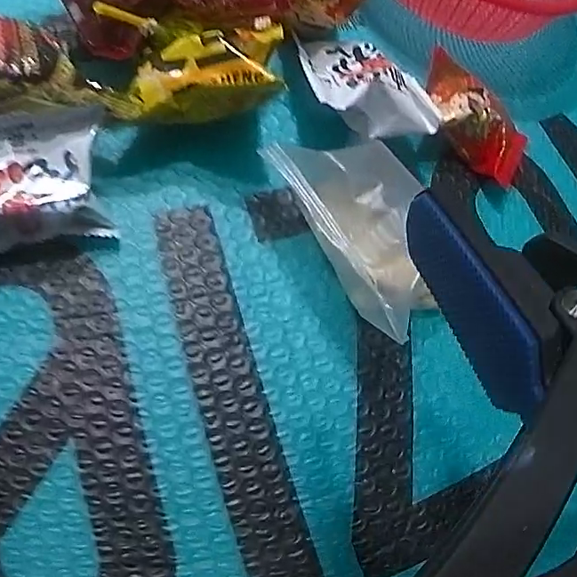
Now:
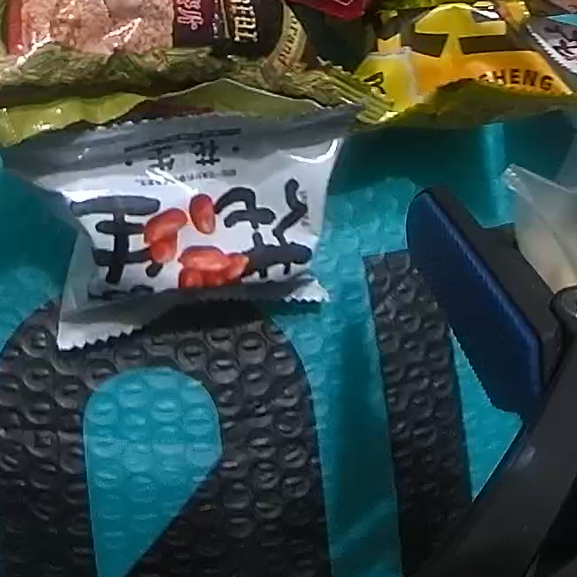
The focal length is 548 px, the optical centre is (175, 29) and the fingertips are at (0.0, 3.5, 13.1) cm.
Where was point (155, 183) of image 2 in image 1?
out of view
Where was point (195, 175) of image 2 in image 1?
[10, 152]
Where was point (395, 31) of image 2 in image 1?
[148, 61]
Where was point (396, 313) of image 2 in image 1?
[178, 250]
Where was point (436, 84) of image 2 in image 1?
[171, 89]
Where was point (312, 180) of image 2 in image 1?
[79, 151]
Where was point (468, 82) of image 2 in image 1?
[195, 85]
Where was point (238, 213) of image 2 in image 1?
[37, 173]
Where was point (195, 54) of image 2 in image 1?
[1, 83]
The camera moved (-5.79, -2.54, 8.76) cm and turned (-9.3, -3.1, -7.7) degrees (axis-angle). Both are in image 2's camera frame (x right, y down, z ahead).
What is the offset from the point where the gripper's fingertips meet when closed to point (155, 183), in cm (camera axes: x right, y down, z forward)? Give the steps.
Match in image 1: out of view, so can't triangulate
Depth by eye ≈ 10.9 cm
Right of the camera = (x − centre x) × depth / focal length = (155 − 175) × 10.9 / 548 = -0.4 cm
Down from the camera = (y − centre y) × depth / focal length = (183 − 29) × 10.9 / 548 = 3.1 cm
From the fingertips = (right, down, depth) − fingertips = (-0.4, 3.1, 10.9) − (0.0, 3.5, 13.1) = (-0.4, -0.4, -2.2) cm
Between the fingers? yes
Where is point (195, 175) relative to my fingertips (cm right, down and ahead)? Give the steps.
Match in image 1: (10, 152)
Lens distortion: too large to triangulate
Depth by eye ≈ 11.3 cm
Right of the camera = (x − centre x) × depth / focal length = (195 − 175) × 11.3 / 548 = 0.4 cm
Down from the camera = (y − centre y) × depth / focal length = (175 − 29) × 11.3 / 548 = 3.0 cm
From the fingertips = (right, down, depth) − fingertips = (0.4, 3.0, 11.3) − (0.0, 3.5, 13.1) = (0.4, -0.5, -1.8) cm
Between the fingers? yes
